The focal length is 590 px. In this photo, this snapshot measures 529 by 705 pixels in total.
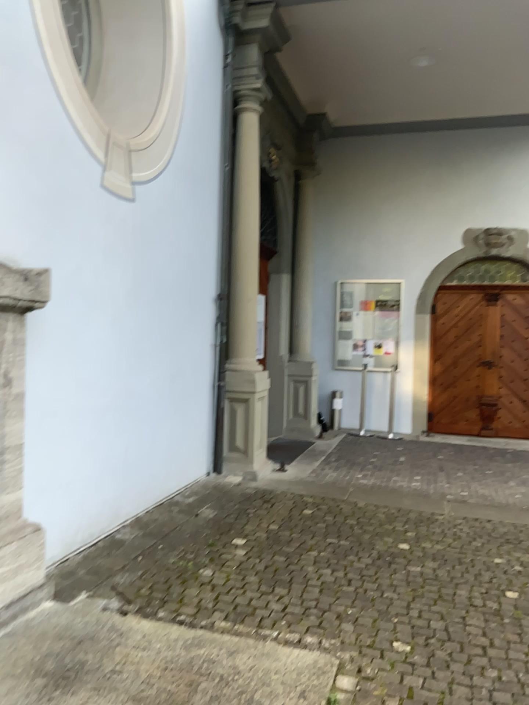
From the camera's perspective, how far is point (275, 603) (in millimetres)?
3080

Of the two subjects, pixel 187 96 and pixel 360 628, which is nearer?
pixel 360 628

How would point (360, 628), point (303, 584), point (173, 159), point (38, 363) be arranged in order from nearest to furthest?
point (360, 628) < point (38, 363) < point (303, 584) < point (173, 159)

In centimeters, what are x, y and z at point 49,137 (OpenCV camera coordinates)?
(-115, -111, 318)

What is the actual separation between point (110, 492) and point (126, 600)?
1.06 meters

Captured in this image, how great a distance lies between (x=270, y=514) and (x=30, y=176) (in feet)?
9.83

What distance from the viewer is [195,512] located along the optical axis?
4598mm

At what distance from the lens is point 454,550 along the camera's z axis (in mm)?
4094

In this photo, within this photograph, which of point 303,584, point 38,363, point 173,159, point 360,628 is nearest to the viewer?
point 360,628

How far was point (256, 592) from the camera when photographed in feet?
10.5

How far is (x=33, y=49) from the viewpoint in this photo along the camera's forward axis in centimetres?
299

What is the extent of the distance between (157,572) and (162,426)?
5.25ft

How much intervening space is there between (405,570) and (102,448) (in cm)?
206

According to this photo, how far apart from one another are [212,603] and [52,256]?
2023mm

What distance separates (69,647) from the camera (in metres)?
2.50

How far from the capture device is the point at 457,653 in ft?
8.81

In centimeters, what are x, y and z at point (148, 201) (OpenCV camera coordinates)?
(-84, -106, 436)

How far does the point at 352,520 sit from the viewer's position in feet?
15.1

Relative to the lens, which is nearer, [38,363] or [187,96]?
[38,363]

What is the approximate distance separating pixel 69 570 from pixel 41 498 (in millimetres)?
454

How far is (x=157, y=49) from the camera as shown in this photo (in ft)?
15.1

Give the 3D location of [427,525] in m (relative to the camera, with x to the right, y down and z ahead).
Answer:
(1.27, 1.40, 4.58)
